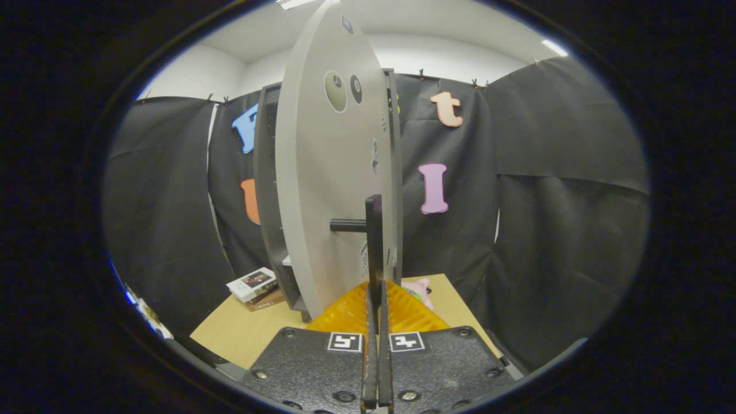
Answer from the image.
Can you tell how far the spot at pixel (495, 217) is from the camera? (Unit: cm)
108.6 cm from the camera.
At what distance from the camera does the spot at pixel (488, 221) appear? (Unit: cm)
That's 109.6 cm.
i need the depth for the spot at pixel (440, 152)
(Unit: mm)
The depth is 1010 mm.
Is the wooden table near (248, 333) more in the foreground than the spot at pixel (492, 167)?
Yes.
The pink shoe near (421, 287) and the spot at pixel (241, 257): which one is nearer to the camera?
That's the pink shoe near (421, 287).
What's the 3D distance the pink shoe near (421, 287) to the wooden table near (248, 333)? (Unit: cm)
That's roughly 78.0 cm.
